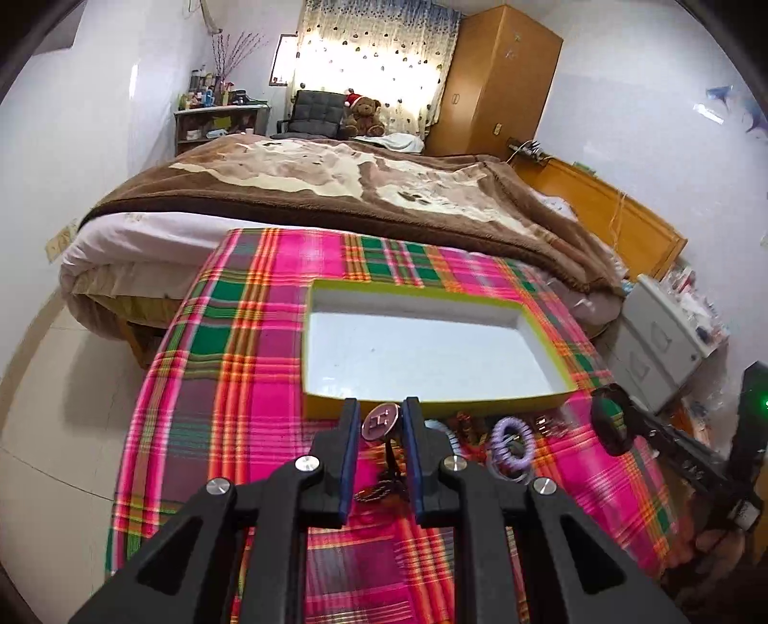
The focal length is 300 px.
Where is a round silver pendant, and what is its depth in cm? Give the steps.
Position in the image: (381, 420)
Edges: (364, 439), (396, 404)
Apparent size = sqrt((396 - 364)^2 + (439 - 404)^2) = 47 px
True size ≈ 2.0 cm
Distance = focal length * true size / apparent size = 300 * 2.0 / 47 = 12.8 cm
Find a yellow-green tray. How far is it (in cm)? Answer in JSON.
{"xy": [432, 405], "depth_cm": 22.2}
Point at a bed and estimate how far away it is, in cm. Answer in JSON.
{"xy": [365, 192], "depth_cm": 83.8}
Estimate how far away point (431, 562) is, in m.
0.154
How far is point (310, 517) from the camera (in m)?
0.061
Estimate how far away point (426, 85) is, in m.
1.933
